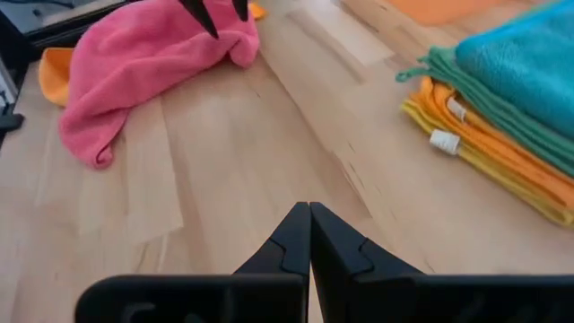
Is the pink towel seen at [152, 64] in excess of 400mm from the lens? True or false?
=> false
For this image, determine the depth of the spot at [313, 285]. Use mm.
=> That's 193mm.
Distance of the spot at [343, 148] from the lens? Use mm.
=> Around 264mm.
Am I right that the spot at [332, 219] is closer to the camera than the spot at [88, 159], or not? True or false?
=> true
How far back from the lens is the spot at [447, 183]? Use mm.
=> The depth is 227mm.
